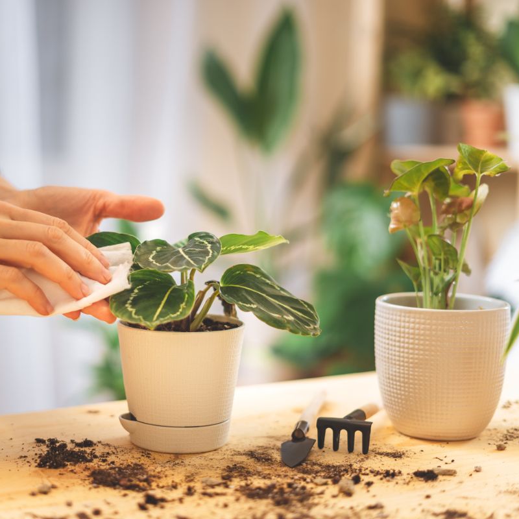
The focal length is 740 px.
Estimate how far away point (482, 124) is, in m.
2.619
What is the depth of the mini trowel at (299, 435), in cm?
77.1
